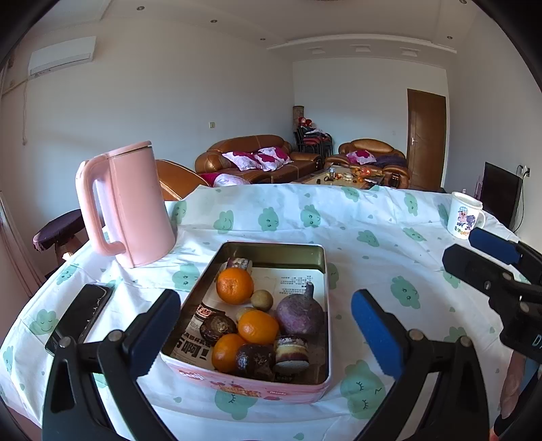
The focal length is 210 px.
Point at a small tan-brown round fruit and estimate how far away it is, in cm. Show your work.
Pixel: (262, 299)
Endpoints: (252, 295), (272, 305)
Span in pixels = sqrt((272 - 252)**2 + (305 - 295)**2) = 22 px
Real span ~ 2.6 cm
Depth = focal length * real span / span in pixels = 210 * 2.6 / 22 = 24.8 cm
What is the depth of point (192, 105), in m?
2.297
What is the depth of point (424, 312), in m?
0.200
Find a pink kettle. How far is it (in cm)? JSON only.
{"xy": [125, 175], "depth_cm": 26.9}
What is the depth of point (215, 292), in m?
0.263
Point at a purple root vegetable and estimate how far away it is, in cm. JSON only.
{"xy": [300, 316], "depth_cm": 18.2}
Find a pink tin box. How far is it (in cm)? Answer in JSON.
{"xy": [283, 268], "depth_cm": 31.2}
